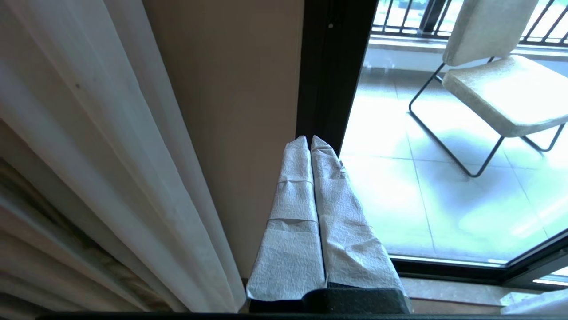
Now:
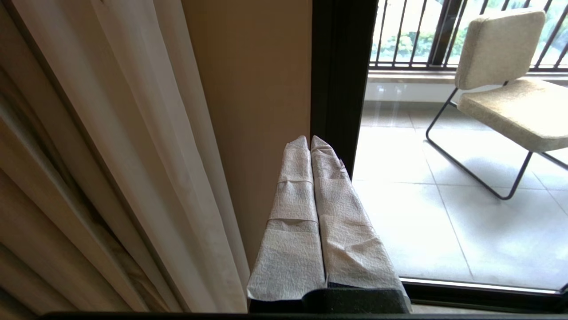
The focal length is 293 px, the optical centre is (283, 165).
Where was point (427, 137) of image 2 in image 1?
[410, 108]
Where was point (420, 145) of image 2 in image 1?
[402, 117]
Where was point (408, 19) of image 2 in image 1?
out of view
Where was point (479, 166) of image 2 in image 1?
[454, 142]
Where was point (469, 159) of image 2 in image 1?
[446, 135]
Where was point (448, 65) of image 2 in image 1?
[439, 32]
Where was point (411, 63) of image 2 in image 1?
[402, 28]
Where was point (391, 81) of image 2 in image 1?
[380, 47]
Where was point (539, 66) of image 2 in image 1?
[528, 38]
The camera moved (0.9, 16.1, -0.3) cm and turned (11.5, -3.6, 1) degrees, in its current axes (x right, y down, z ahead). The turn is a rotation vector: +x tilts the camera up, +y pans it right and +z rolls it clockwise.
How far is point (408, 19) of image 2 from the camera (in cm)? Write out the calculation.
In image 1: out of view, so can't triangulate
Depth: about 161.2 cm
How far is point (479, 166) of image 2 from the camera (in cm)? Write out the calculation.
In image 1: (454, 142)
Lens distortion: small
With the camera's turn undone = (454, 142) rotated by (-11.5, 3.6, -1) degrees = (480, 198)
Disparity in y = 198 - 166 = 32 px
Pixels from centre = 198 - 165 = 33 px
Depth = (focal length * move down - pixels from centre * move ahead) / disparity = (293 * 16.1 - 33 * (-0.3)) / 32 = (4717.3 - (-9.9)) / 32 = 4727.2 / 32 = 147.7 cm
